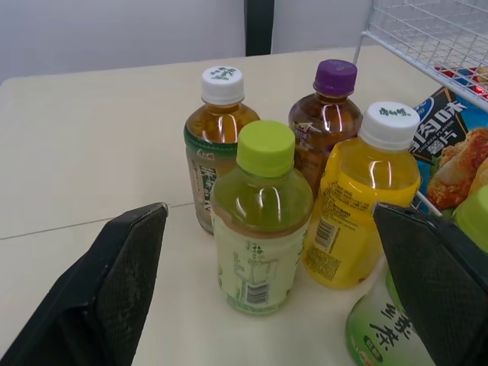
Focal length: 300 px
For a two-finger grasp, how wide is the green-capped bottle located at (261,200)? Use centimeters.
6.0 cm

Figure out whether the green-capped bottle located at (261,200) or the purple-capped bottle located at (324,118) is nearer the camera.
the green-capped bottle

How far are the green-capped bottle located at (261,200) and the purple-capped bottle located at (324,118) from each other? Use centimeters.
10.0 cm

